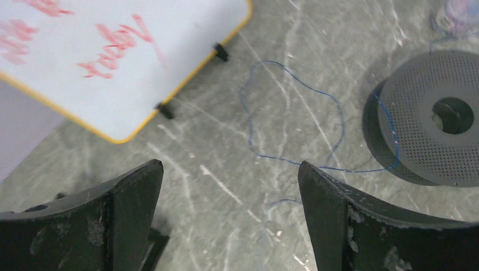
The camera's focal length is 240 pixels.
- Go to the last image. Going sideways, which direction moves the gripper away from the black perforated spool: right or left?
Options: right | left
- left
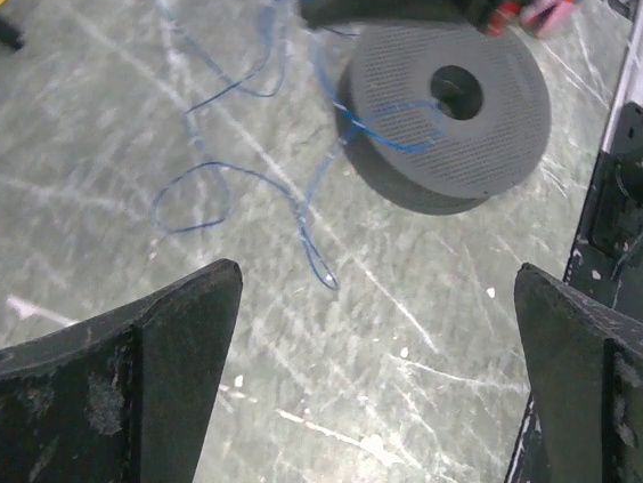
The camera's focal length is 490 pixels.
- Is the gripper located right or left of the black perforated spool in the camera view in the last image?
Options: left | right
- left
